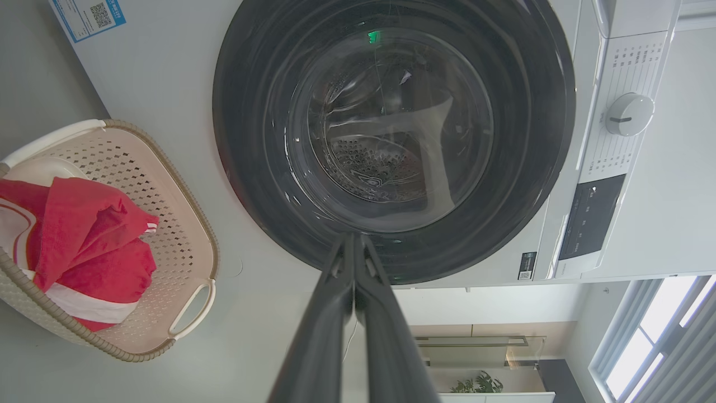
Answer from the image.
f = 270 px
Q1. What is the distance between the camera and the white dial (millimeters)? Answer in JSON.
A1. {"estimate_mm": 304}

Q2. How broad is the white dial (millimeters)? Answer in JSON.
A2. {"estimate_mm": 49}

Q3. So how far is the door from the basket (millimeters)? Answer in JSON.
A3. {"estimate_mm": 194}

